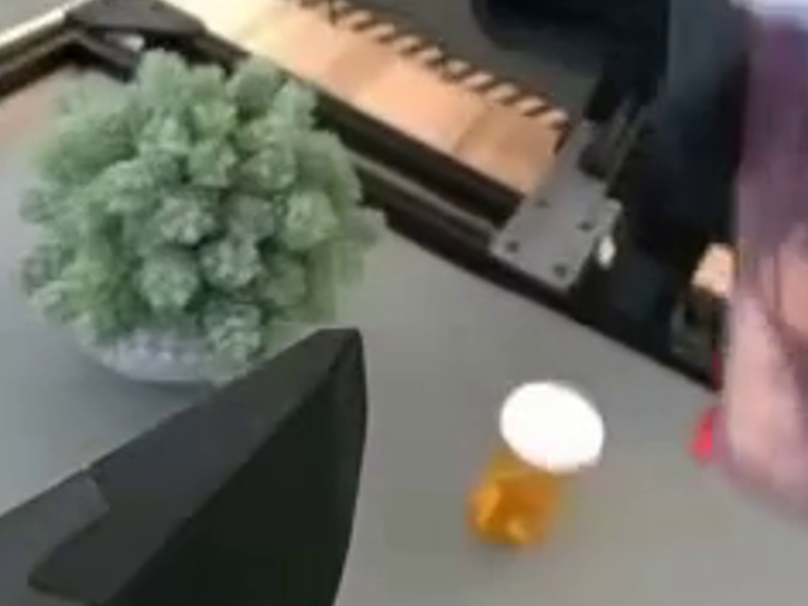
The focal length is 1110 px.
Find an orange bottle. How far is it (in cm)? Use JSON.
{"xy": [532, 467], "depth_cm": 47.1}
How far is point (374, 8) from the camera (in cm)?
253.7
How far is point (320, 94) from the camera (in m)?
0.721
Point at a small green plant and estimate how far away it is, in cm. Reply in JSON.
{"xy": [193, 210], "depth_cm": 41.7}
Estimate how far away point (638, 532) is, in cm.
52.8
